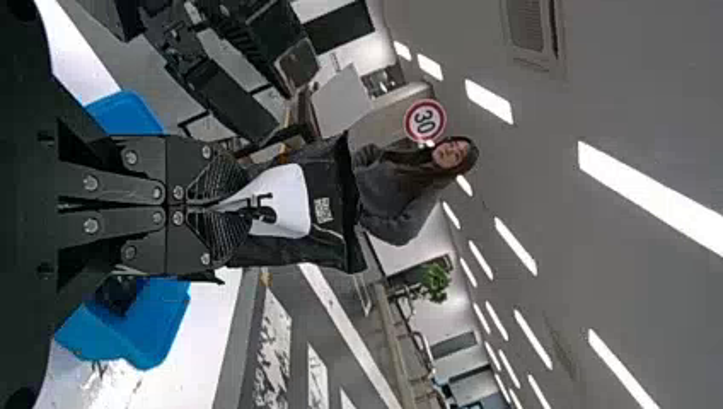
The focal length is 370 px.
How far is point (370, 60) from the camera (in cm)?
766.9
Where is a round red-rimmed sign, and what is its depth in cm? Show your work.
Position in the image: (425, 116)
Edge pixels: (404, 120), (445, 120)
Apparent size = 445 − 404 = 41 px
Physical size ≈ 44.7 cm
Depth = focal length × physical size ÷ apparent size = 370 × 44.7 ÷ 41 = 403.4 cm
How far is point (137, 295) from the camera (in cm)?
45.6
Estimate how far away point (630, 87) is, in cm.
226.3
